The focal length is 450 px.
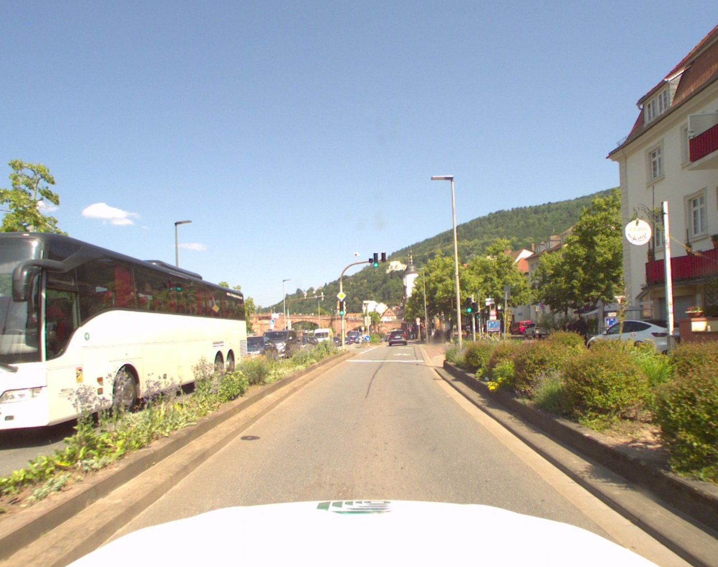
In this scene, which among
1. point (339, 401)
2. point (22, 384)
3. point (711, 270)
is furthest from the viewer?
point (711, 270)

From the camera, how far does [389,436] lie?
6.39 metres

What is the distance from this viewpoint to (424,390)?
1098cm

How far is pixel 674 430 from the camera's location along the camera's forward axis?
12.1 ft

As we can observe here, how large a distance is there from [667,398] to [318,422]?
16.4ft

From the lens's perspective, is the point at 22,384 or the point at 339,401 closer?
the point at 22,384

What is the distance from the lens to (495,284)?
45.5m

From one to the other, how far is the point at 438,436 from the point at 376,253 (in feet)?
69.2

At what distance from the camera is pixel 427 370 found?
16.2 meters

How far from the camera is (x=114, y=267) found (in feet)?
30.0

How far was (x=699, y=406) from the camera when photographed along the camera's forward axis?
11.9 ft

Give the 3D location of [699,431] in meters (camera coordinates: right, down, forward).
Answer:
(2.74, 1.19, 3.65)

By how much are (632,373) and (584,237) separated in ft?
125

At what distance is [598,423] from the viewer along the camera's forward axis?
17.5 feet

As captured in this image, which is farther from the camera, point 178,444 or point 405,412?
point 405,412

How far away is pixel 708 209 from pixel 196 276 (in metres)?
20.1

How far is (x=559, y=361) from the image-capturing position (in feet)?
21.6

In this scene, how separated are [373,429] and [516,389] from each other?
229cm

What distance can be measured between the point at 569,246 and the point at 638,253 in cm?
1619

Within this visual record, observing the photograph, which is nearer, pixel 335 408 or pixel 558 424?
pixel 558 424

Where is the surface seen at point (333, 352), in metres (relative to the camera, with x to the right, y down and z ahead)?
(-1.37, 3.47, 22.65)

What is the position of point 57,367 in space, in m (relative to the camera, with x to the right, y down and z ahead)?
(-4.69, 1.30, 6.83)

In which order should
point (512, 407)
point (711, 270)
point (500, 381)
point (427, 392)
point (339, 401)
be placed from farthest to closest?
1. point (711, 270)
2. point (427, 392)
3. point (339, 401)
4. point (500, 381)
5. point (512, 407)
